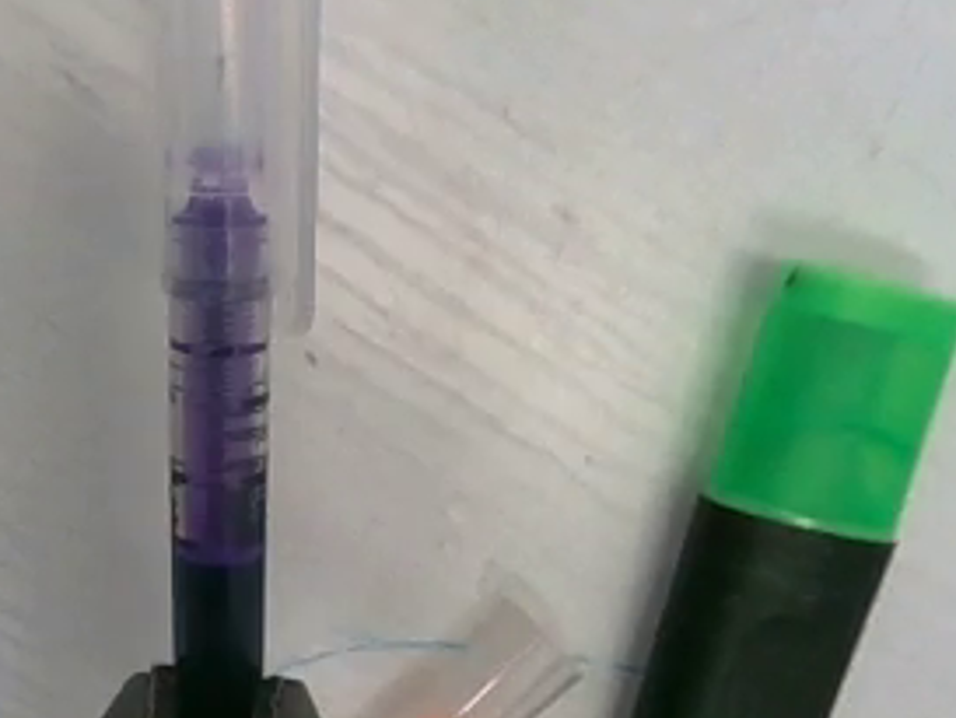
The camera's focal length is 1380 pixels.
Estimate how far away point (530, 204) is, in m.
0.177
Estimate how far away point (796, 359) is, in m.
0.174
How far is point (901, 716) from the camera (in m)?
0.201
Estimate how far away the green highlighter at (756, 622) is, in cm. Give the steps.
True size ≈ 2.5 cm
Edge pixels: (670, 594), (849, 654)
Size in pixels = √((849 − 670)² + (654 − 594)²) = 189 px
Distance from the camera = focal length × true size ÷ size in pixels = 1380 × 2.5 ÷ 189 = 18.3 cm
